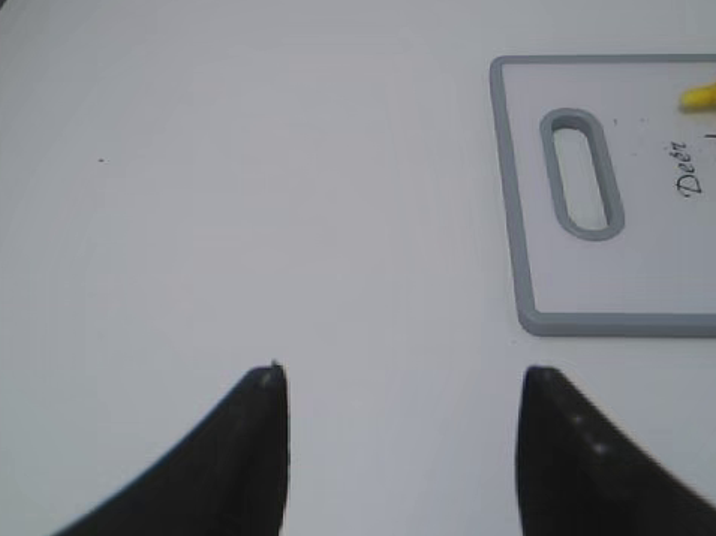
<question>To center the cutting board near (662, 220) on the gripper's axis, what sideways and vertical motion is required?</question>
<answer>Move 0.155 m right and 0.074 m down.</answer>
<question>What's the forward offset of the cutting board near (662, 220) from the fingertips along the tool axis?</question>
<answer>Around 0.303 m forward.</answer>
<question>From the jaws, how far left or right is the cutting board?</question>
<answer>About 0.155 m right, I think.</answer>
